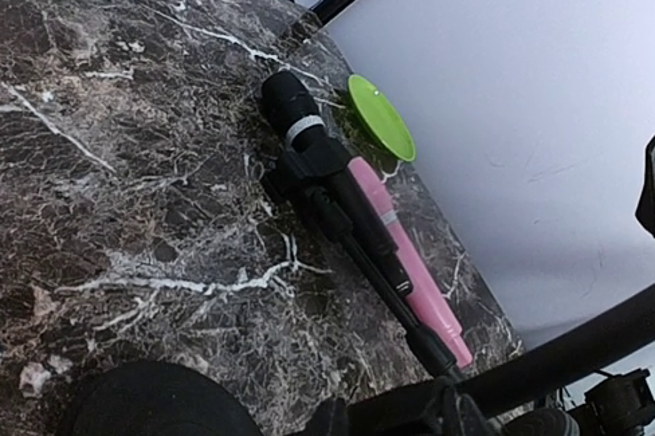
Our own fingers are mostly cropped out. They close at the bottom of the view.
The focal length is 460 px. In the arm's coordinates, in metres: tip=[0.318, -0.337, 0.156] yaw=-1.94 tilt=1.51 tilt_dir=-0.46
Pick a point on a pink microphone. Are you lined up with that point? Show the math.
Pink microphone: at (427, 291)
Spot straight below the gripper: (395, 416)
Error right in the picture: about 0.194 m
Error up in the picture: about 0.260 m
Picture right, in the arm's axes = (cos(yaw), sin(yaw)) = (cos(-1.94), sin(-1.94)) = (-0.361, -0.933)
Picture up, in the arm's axes = (-sin(yaw), cos(yaw)) = (0.933, -0.361)
Move = error right * picture right + error up * picture up = 0.194 * (-0.361, -0.933) + 0.260 * (0.933, -0.361) = (0.173, -0.275) m
Goal = tip + move = (0.318, -0.337) + (0.173, -0.275) = (0.491, -0.612) m
Length of the move = sqrt(0.173^2 + (-0.275)^2) = 0.325 m
Lined up (within 0.02 m)? 0.325 >= 0.02, so no
